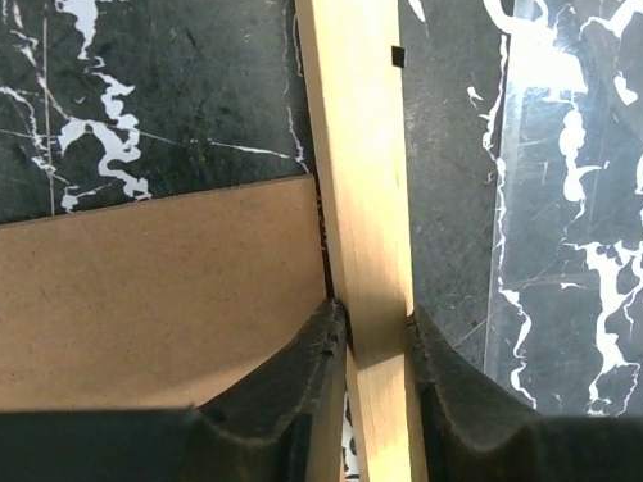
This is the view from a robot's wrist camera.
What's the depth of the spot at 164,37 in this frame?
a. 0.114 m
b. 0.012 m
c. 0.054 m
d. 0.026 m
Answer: a
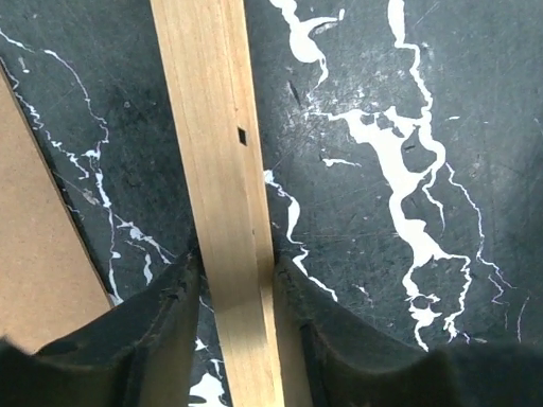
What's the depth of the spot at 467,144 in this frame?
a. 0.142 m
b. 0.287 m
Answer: a
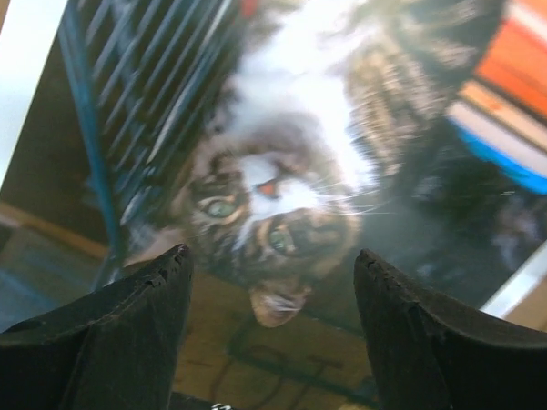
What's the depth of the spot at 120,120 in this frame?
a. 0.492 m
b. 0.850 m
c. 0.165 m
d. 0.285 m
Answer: c
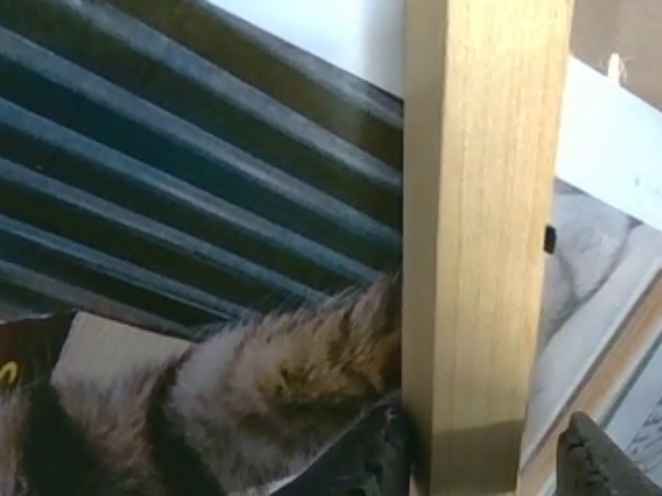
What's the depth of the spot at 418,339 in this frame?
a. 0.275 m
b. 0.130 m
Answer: b
